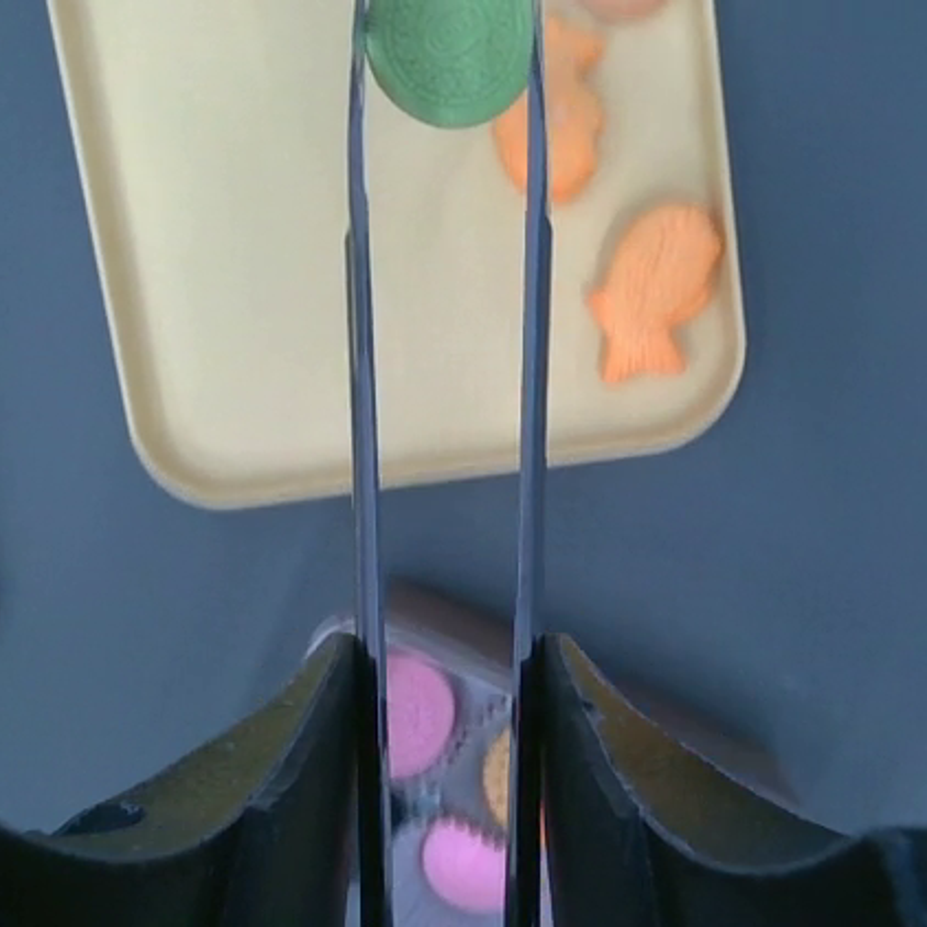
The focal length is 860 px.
If the image were displayed upside down on a monitor, which of the green cookie near (x=447, y=60) or the orange cookie near (x=657, y=286) would a viewer see further down the screen?
A. the green cookie B. the orange cookie
A. the green cookie

If a robot asked for the item further right, in the camera's view, chose wrongly, which did it take, the green cookie near (x=447, y=60) or the orange cookie near (x=657, y=286)?
A. the green cookie B. the orange cookie
A. the green cookie

In top-left-origin pixel coordinates, is the y of the green cookie near (x=447, y=60) minus the y of the orange cookie near (x=657, y=286) negative or positive?
A. positive B. negative
B. negative

Looking at this photo, which side of the orange cookie near (x=657, y=286) holds the green cookie near (x=447, y=60), right or left?
A. left B. right
A. left

